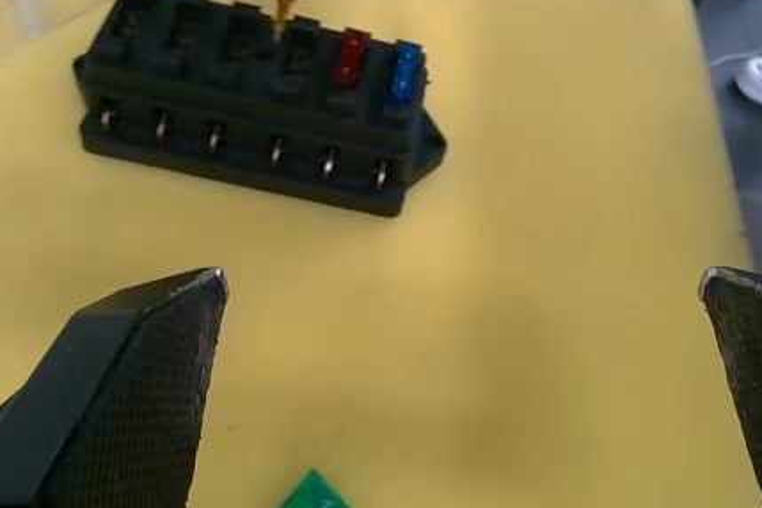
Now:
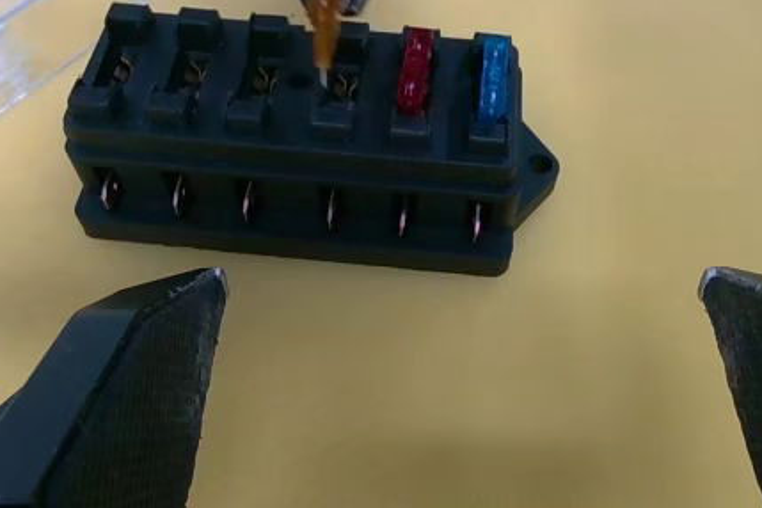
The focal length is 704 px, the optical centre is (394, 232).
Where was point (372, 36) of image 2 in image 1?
[320, 30]
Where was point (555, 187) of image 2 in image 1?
[443, 161]
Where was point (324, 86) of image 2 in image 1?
[283, 61]
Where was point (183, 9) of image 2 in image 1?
out of view
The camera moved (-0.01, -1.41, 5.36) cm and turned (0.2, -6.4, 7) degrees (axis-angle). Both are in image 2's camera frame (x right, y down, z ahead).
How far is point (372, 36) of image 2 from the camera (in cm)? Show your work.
Match in image 1: (320, 30)
Lens distortion: small
Without the rotation = (320, 30) rotated by (-0.2, 6.4, -7) degrees = (375, 40)
Parallax in y = 40 - 36 = 4 px, too small to triangulate
Depth ≈ 14.7 cm
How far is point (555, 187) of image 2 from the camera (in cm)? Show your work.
Match in image 1: (443, 161)
Lens distortion: small
Without the rotation = (443, 161) rotated by (-0.2, 6.4, -7) degrees = (514, 152)
Parallax in x = 514 - 555 = -41 px
Pixels from centre = 514 - 394 = 120 px
Depth = (focal length * move right - pixels from centre * move ahead) / parallax = (704 * (-0.01) - 120 * 5.36) / (-41) = (-7.04 - 643.2) / (-41) = -650.24 / (-41) = 15.9 cm
